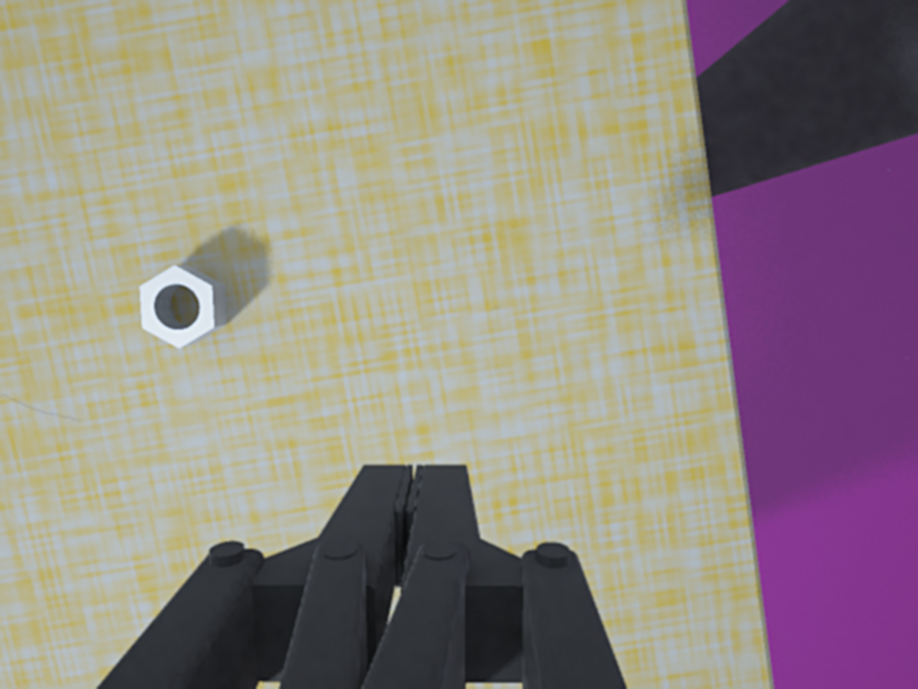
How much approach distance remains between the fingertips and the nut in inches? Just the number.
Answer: 2.1
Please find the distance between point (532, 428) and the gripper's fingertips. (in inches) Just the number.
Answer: 2.6
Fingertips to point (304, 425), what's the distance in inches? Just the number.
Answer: 2.7
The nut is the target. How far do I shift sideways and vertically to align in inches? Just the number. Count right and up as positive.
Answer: (-2.9, +1.2)
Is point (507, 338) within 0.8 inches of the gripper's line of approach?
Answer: nope
